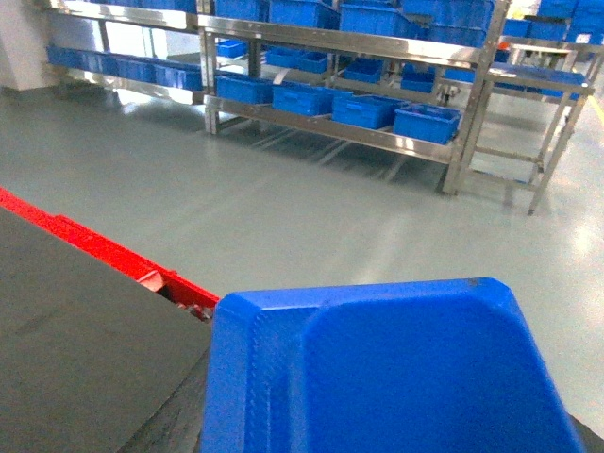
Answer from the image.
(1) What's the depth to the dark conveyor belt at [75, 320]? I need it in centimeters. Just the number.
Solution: 40.0
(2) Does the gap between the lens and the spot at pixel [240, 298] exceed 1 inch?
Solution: Yep
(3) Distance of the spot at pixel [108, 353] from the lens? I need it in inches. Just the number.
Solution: 14.5
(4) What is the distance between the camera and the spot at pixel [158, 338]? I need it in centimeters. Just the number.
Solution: 39.1
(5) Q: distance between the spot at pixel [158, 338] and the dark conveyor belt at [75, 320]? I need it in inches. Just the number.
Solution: 3.6
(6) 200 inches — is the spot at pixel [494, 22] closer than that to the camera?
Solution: Yep
